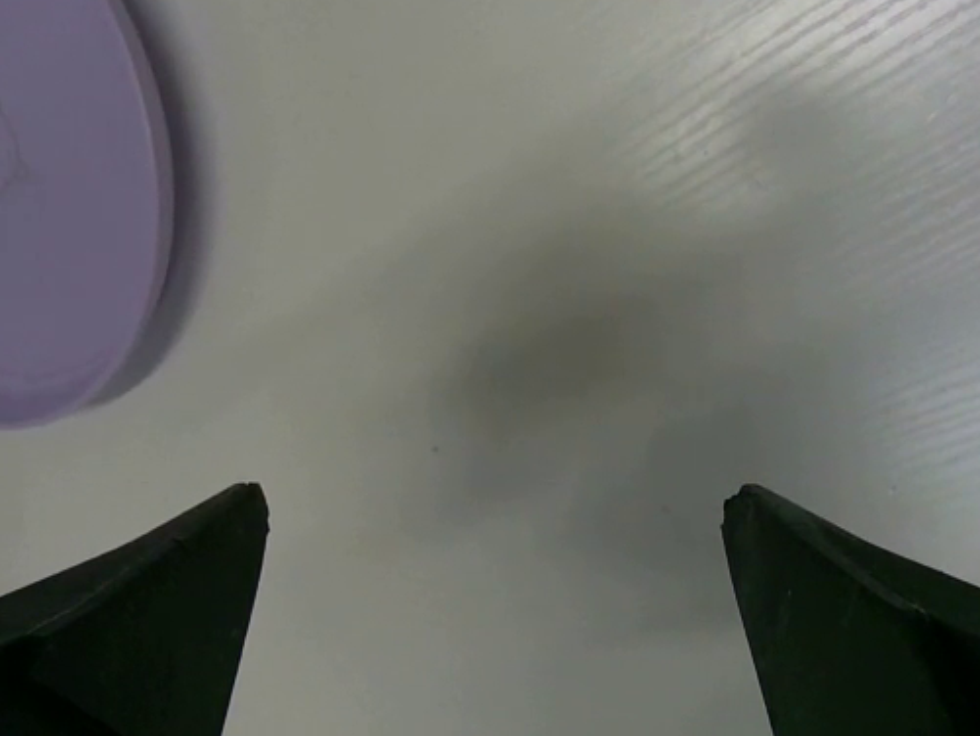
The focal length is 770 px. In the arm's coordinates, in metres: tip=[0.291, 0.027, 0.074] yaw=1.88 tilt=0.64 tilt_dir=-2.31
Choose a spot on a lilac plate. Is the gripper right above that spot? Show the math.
Lilac plate: pixel (20, 153)
Where the gripper would land: (600, 372)
Error right in the image ≈ -0.210 m
Error up in the image ≈ 0.062 m
Image right, in the arm's axes = (cos(yaw), sin(yaw)) = (cos(1.88), sin(1.88)) = (-0.304, 0.953)
Image up, in the arm's axes = (-sin(yaw), cos(yaw)) = (-0.953, -0.304)
Move = error right × image right + error up × image up = -0.210 × (-0.304, 0.953) + 0.062 × (-0.953, -0.304) = (0.005, -0.219) m
New position = tip + move = (0.291, 0.027) + (0.005, -0.219) = (0.296, -0.192) m
Length of the move = √(0.005² + (-0.219)²) = 0.219 m
Lined up (within 0.02 m)? 0.219 ≥ 0.02, so no
